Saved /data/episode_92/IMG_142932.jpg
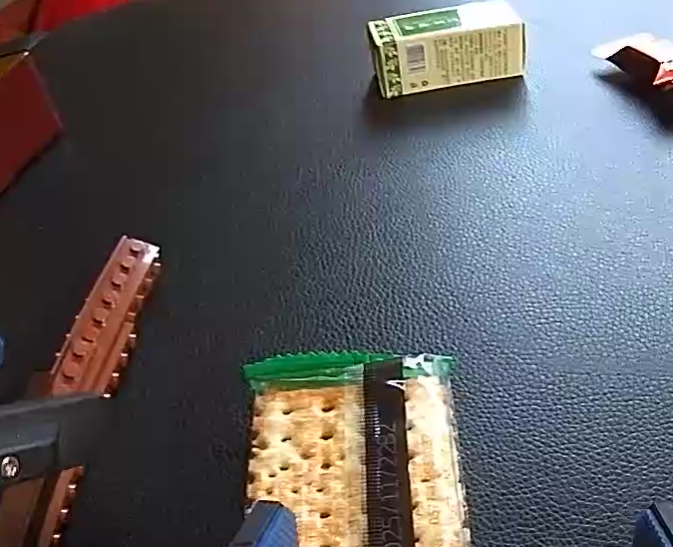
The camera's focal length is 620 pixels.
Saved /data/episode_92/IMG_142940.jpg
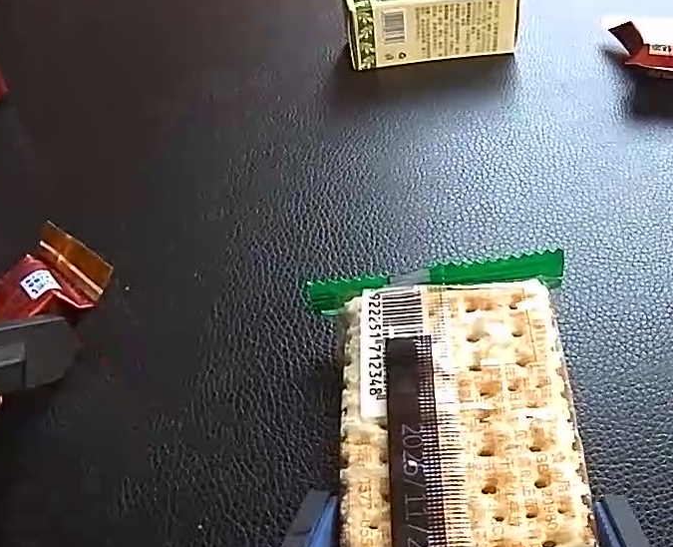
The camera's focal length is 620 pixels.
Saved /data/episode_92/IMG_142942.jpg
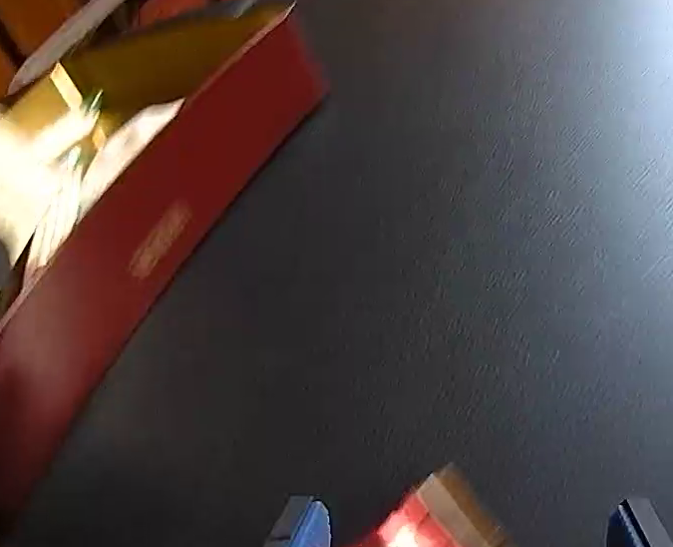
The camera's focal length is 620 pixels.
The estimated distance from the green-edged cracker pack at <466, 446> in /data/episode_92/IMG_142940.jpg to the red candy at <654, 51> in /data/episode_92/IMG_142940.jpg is 194 millimeters.
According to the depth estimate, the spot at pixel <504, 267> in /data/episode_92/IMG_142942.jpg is 206 millimeters from the camera.
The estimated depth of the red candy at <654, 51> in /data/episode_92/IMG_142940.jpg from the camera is 217 millimeters.
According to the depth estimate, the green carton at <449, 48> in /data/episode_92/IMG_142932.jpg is 273 millimeters from the camera.
